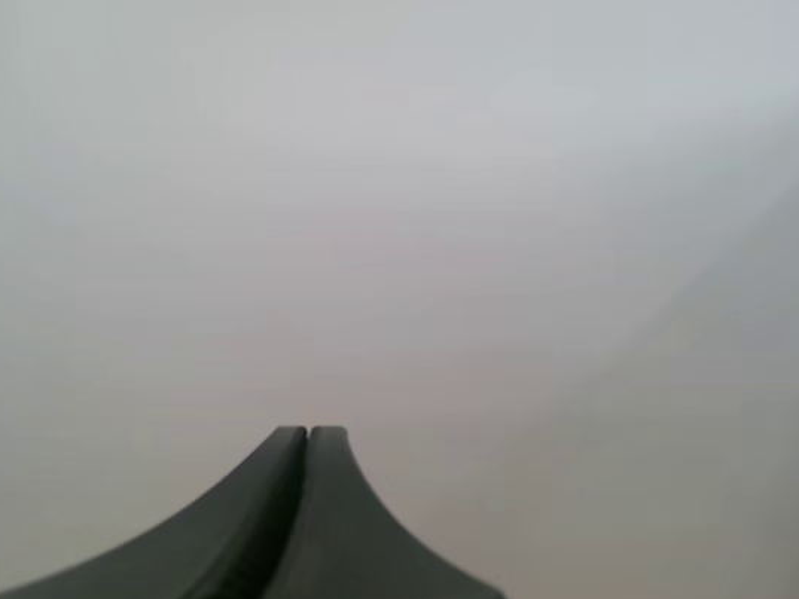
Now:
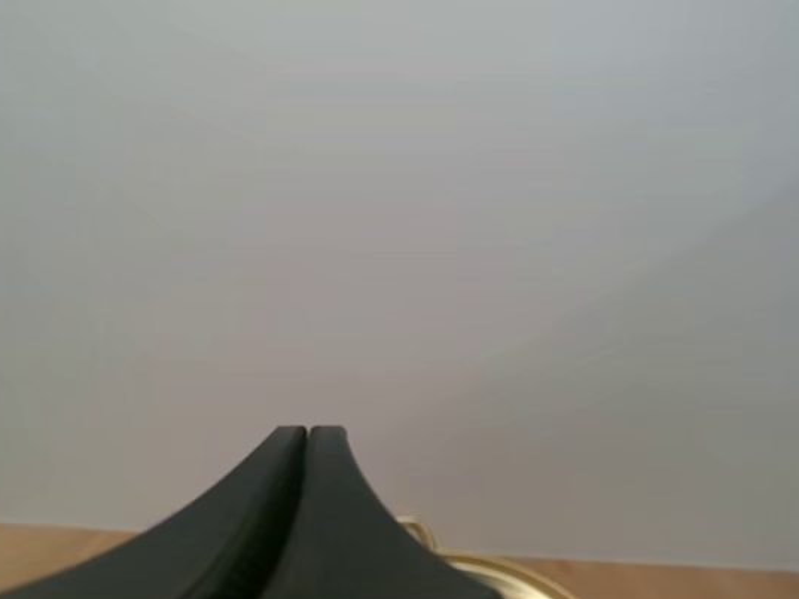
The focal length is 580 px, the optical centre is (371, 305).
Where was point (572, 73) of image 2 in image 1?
[419, 279]
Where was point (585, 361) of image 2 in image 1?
[474, 496]
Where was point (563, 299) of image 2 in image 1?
[446, 451]
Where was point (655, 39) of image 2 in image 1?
[476, 244]
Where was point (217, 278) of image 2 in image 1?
[158, 487]
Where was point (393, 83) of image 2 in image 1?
[280, 309]
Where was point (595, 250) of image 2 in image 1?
[464, 408]
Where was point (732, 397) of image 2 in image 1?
[595, 500]
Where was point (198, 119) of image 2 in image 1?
[123, 362]
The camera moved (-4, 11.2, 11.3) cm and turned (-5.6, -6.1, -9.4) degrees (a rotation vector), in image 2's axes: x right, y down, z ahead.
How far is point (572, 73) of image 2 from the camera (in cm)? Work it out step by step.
In image 1: (419, 279)
Lens distortion: small
Without the rotation = (419, 279) rotated by (5.6, 6.1, 9.4) degrees = (491, 235)
Disparity in y = 235 − 73 = 162 px
Pixels from centre = 235 − 305 = -70 px
Depth = (focal length × move down − pixels from centre × move ahead) / disparity = (580 × 11.2 − (-70) × 11.3) / 162 = (6496 − (-791)) / 162 = 7287 / 162 = 45.0 cm
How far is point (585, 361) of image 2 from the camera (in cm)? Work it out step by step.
In image 1: (474, 496)
Lens distortion: small
Without the rotation = (474, 496) rotated by (5.6, 6.1, 9.4) degrees = (507, 458)
Disparity in y = 458 − 361 = 97 px
Pixels from centre = 458 − 305 = 153 px
Depth = (focal length × move down − pixels from centre × move ahead) / disparity = (580 × 11.2 − 153 × 11.3) / 97 = (6496 − 1728.9) / 97 = 4767.1 / 97 = 49.1 cm
